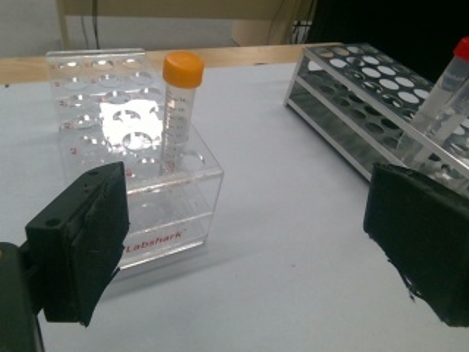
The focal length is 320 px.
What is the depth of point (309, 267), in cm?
23.0
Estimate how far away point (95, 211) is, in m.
0.073
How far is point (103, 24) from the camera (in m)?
2.121
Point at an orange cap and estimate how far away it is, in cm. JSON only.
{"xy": [182, 69], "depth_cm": 15.9}
